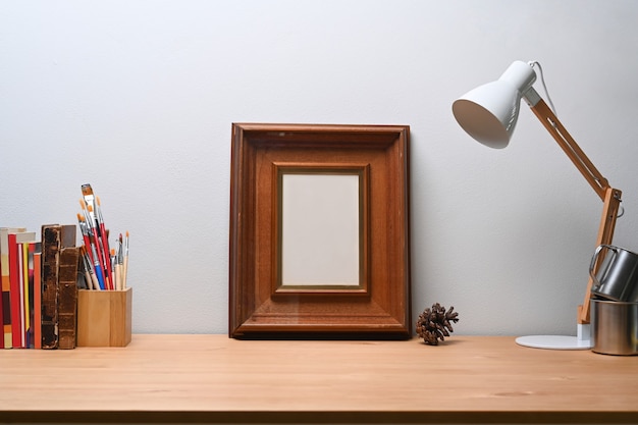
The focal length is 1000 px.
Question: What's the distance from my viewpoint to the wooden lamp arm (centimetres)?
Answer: 175 centimetres.

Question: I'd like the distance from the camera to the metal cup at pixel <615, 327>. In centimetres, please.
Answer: 167 centimetres.

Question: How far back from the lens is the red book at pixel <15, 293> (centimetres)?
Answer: 168 centimetres.

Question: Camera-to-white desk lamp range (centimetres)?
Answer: 167 centimetres.

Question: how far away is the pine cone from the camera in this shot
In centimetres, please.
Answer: 175 centimetres.

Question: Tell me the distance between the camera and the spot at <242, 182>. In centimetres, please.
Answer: 181 centimetres.

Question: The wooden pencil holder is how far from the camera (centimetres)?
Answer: 170 centimetres.

